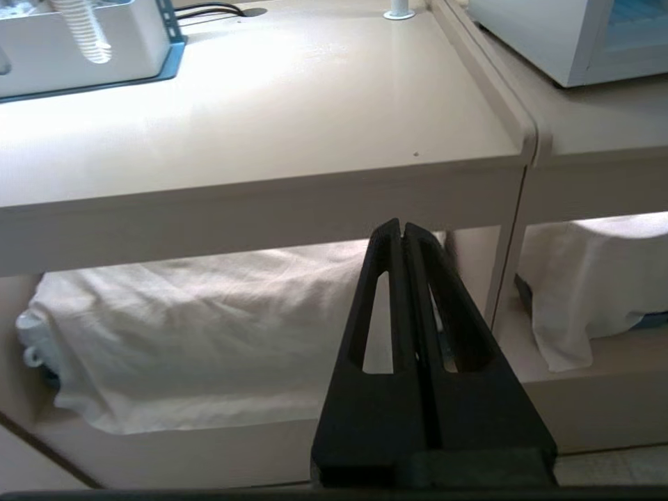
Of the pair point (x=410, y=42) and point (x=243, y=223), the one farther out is point (x=410, y=42).
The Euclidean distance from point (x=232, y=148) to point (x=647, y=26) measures 519 mm.
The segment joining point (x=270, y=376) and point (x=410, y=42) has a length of 606 mm.
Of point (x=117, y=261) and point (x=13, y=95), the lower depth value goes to point (x=117, y=261).
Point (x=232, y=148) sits 516 mm from the camera.
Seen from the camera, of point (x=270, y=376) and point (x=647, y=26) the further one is point (x=270, y=376).
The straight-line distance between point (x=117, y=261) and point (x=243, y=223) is 163 mm.
